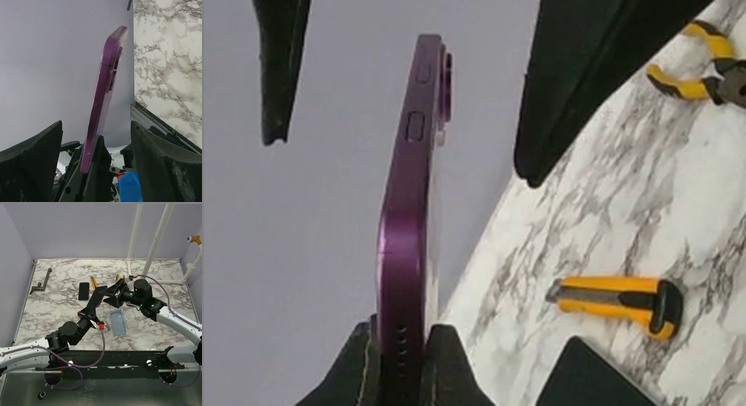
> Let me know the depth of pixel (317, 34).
26.5 inches
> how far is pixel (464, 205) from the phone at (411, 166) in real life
24.7 inches
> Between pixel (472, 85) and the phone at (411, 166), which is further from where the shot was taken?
Pixel (472, 85)
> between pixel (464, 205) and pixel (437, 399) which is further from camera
Pixel (464, 205)
